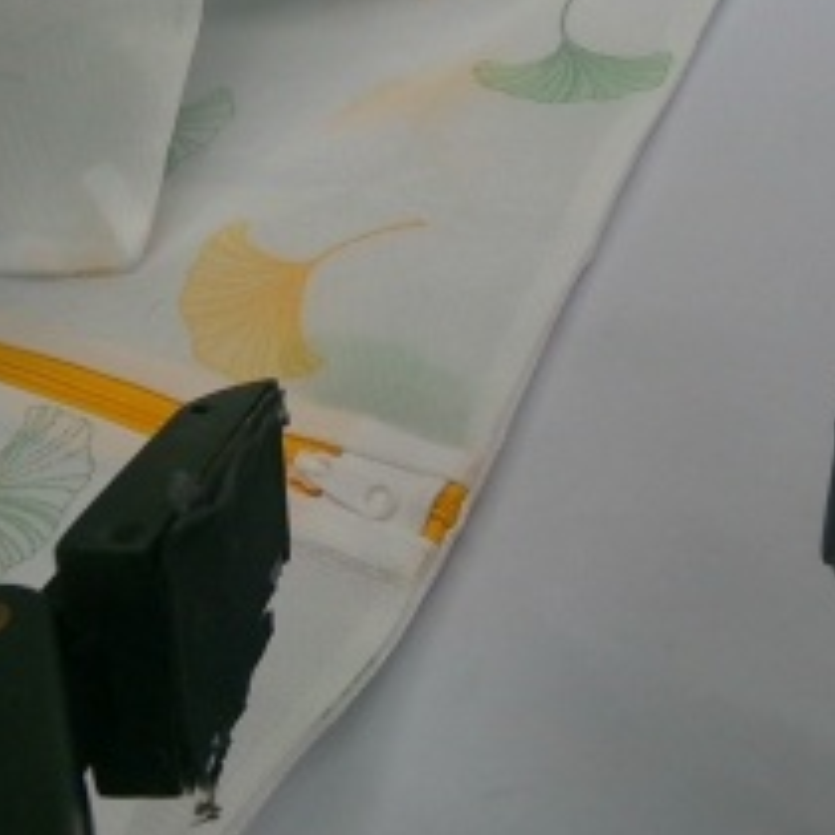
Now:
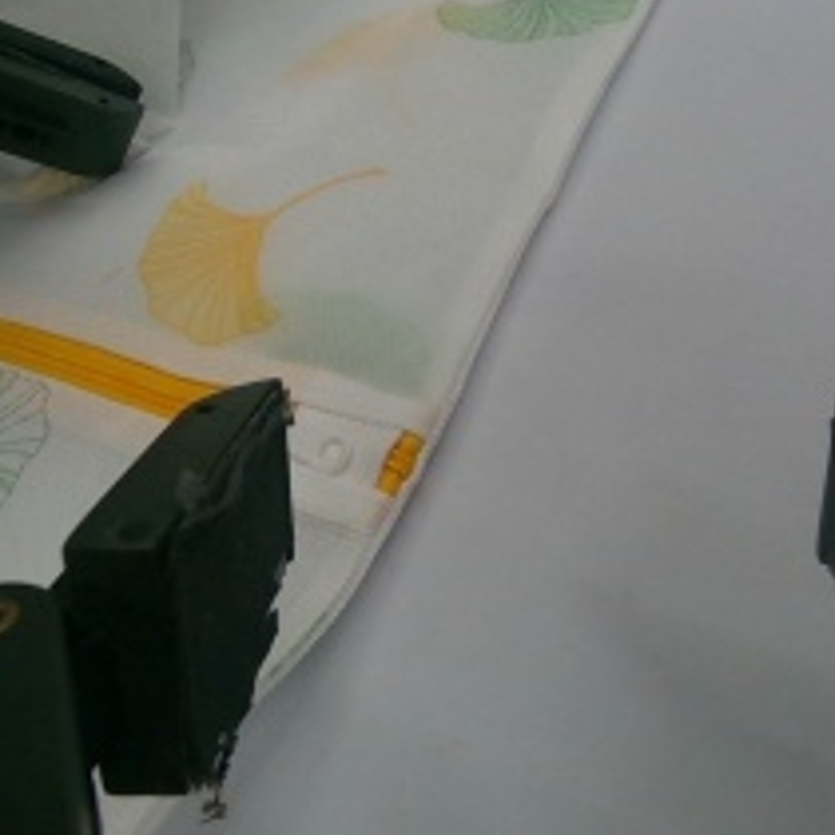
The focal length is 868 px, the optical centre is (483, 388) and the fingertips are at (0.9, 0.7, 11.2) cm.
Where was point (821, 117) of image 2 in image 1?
out of view
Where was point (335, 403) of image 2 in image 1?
[379, 451]
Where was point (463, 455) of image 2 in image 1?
[506, 506]
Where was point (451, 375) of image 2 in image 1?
[492, 426]
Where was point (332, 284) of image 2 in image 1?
[374, 332]
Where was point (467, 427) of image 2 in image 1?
[509, 479]
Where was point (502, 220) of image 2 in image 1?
[541, 275]
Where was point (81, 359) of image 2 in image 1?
[124, 398]
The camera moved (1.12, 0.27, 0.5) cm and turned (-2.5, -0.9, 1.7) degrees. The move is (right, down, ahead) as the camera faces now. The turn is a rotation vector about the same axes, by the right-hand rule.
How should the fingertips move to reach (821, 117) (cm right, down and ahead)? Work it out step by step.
Same point in image 1: out of view, so can't triangulate
Estimated depth ≈ 19.9 cm
Right of the camera = (x - centre x) * depth / focal length = (821 - 483) * 19.9 / 868 = 7.7 cm
Down from the camera = (y - centre y) * depth / focal length = (117 - 388) * 19.9 / 868 = -6.2 cm
From the fingertips = (right, down, depth) - fingertips = (7.7, -6.2, 19.9) - (0.9, 0.7, 11.2) = (6.8, -6.9, 8.7) cm
If I closed now, would that point be between the fingertips? no
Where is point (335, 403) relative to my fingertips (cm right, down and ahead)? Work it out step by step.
Same point in image 1: (379, 451)
Lens distortion: small
With the camera's turn undone = (379, 451) rotated by (2.5, 0.9, -1.7) degrees = (394, 416)
Shift in x = 394 - 335 = 59 px
Pixels from centre = 394 - 483 = -89 px
Depth = (focal length * move right - pixels from centre * move ahead) / shift = (868 * 1.12 - (-89) * 0.5) / 59 = (972.16 - (-44.5)) / 59 = 1016.66 / 59 = 17.2 cm
Right of the camera = (x - centre x) * depth / focal length = (335 - 483) * 17.2 / 868 = -2.9 cm
Down from the camera = (y - centre y) * depth / focal length = (403 - 388) * 17.2 / 868 = 0.3 cm
From the fingertips = (right, down, depth) - fingertips = (-2.9, 0.3, 17.2) - (0.9, 0.7, 11.2) = (-3.8, -0.4, 6.0) cm
If I closed now, would that point be between the fingertips? no
